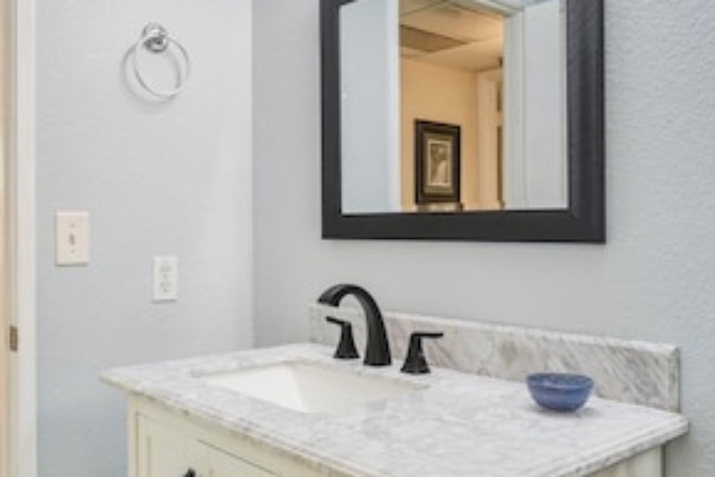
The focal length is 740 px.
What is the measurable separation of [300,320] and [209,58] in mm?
746

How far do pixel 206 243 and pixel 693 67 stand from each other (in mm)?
1256

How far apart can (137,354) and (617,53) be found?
129 centimetres

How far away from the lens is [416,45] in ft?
5.36

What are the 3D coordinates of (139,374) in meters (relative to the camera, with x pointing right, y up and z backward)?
(-0.45, -0.27, -1.52)

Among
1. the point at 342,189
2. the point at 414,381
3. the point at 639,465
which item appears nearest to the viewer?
the point at 639,465

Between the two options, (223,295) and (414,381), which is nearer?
(414,381)

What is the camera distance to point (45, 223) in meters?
1.67

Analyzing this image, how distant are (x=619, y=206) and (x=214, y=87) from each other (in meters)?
1.13

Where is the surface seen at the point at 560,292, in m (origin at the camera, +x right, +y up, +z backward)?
(0.37, -0.09, -1.41)

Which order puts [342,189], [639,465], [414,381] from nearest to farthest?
[639,465], [414,381], [342,189]

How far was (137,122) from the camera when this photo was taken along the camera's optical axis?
1822 millimetres

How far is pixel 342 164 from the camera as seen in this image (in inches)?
71.4

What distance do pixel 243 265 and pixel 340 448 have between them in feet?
3.61

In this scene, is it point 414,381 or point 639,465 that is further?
point 414,381

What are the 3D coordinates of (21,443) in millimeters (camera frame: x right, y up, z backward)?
(-758, -457, -1662)

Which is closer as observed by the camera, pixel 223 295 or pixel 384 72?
pixel 384 72

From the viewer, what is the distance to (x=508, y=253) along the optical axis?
1489 mm

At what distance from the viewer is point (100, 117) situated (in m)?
1.75

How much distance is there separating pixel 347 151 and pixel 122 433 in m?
0.88

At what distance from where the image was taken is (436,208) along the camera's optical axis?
161cm

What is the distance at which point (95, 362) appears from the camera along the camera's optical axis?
5.81ft

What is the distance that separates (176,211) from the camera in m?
1.92
